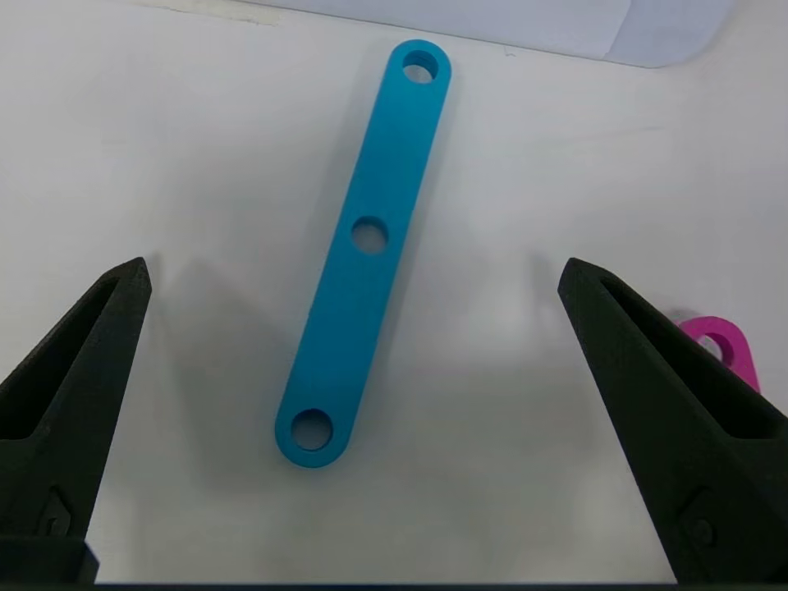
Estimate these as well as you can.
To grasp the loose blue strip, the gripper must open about 0.018m.
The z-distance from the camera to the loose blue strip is 0.139m.
